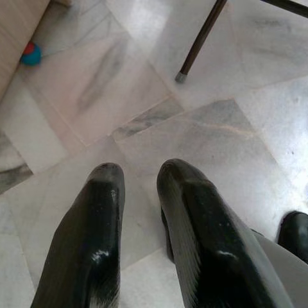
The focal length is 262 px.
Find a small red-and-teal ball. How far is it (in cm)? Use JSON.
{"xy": [30, 52], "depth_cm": 70.4}
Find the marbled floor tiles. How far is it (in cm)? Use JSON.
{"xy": [127, 89], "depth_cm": 71.6}
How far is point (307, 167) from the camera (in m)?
0.650
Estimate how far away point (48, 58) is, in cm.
75.2
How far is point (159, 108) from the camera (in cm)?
69.9
